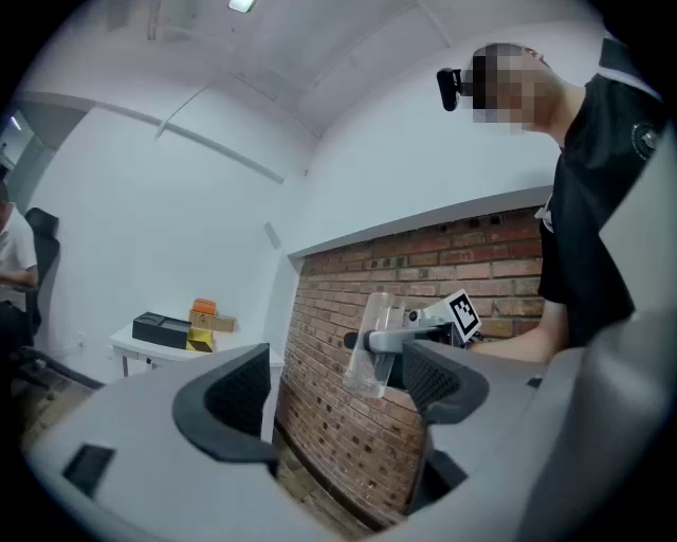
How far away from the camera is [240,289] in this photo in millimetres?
1101

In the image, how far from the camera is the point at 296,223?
124.9 centimetres

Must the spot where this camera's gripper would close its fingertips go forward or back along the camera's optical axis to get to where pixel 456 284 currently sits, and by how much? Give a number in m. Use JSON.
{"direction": "forward", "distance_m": 0.349}

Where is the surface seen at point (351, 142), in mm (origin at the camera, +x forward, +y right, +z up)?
(1016, 99, 963)

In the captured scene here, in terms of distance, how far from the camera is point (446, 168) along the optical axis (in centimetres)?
44.8

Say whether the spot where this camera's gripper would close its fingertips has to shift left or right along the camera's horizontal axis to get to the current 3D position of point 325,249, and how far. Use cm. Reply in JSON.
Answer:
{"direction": "left", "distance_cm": 9.0}

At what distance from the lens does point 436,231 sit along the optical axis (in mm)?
556

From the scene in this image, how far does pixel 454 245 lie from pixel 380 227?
11.39 inches

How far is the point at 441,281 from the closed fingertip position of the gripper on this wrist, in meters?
0.525

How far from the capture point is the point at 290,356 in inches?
41.74

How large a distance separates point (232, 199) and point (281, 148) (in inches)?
28.92

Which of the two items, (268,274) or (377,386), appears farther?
(268,274)

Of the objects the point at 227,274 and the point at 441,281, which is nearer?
the point at 441,281

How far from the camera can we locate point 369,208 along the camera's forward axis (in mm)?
680

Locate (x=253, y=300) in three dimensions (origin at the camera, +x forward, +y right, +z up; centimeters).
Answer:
(115.9, -67.1, -23.9)

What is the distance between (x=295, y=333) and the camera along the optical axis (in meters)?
1.087

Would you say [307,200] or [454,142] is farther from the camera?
[307,200]

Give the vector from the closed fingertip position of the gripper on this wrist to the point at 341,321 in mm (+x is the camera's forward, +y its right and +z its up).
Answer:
(688, 5, -212)

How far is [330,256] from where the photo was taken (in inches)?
40.41

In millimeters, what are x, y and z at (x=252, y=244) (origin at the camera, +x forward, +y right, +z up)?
(1180, -690, 207)

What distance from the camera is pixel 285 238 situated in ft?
4.021

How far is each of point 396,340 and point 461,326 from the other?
10.2cm

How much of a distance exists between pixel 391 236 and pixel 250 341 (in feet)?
3.418

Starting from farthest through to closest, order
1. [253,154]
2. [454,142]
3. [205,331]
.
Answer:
[253,154] → [205,331] → [454,142]

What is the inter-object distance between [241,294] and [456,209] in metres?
1.362

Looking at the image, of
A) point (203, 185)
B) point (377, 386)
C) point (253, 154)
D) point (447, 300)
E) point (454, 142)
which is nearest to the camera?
point (377, 386)

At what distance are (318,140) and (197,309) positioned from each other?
6.857 feet
